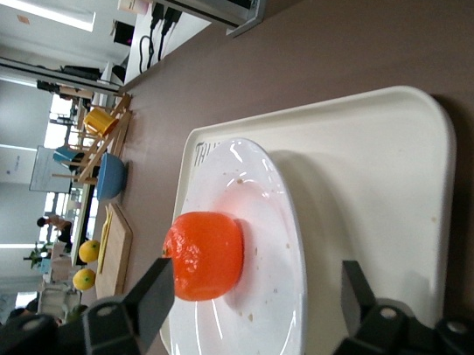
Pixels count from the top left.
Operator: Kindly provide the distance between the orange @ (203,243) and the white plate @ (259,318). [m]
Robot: Roughly 0.071m.
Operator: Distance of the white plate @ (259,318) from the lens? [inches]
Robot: About 9.9in.
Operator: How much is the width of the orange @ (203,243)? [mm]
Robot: That'd be about 64mm.
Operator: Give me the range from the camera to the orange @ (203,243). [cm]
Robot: Looks like 26.6cm.
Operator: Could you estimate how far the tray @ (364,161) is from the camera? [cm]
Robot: Estimated at 19.9cm.
